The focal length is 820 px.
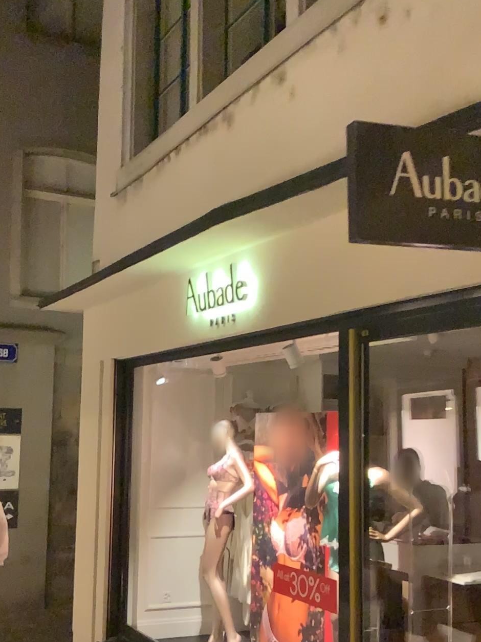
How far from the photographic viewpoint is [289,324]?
423cm

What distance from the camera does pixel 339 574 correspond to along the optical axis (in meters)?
3.88

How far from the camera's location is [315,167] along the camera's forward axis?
393 centimetres

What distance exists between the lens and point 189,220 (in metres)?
4.61

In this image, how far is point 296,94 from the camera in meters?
4.33

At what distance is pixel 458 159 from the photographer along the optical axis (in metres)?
2.71

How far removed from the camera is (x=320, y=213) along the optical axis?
151 inches

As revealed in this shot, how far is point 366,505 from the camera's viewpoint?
13.0ft

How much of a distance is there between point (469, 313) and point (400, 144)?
104 cm

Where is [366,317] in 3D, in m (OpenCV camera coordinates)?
(0.58, -0.02, 3.83)

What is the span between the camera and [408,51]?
3534mm

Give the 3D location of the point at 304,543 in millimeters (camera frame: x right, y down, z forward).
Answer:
(357, 1244, 4540)

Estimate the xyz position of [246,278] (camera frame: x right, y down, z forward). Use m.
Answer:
(0.04, -0.24, 4.66)
